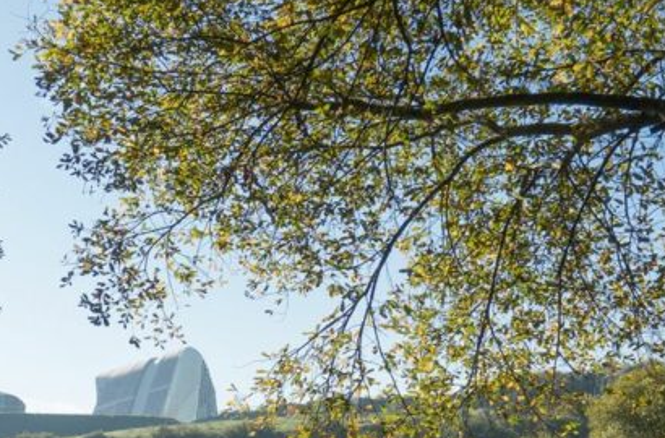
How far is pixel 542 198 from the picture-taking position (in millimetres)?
10073

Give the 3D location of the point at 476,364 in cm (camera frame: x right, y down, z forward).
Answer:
(164, 170, 951)

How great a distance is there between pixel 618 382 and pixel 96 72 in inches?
319

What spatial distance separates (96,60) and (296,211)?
297 cm

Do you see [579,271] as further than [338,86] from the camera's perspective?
Yes

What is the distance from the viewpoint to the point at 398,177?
10.7 meters

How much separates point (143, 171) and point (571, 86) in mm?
5223

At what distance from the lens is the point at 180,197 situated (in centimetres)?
909

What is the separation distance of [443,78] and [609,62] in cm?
230

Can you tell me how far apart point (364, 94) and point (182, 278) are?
10.6ft

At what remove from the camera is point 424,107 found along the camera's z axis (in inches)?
287

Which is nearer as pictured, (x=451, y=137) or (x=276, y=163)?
(x=276, y=163)

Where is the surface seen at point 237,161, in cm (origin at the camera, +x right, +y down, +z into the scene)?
(-94, -56, 763)

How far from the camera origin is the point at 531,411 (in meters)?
10.2

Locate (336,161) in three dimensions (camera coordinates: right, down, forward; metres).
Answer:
(0.02, -0.67, 9.28)

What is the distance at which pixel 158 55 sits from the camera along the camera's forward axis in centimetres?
807

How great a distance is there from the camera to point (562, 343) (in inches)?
417

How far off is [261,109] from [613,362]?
5.91m

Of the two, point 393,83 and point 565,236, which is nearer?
point 393,83

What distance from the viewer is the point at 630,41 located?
10.5 meters

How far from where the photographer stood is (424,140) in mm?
10499
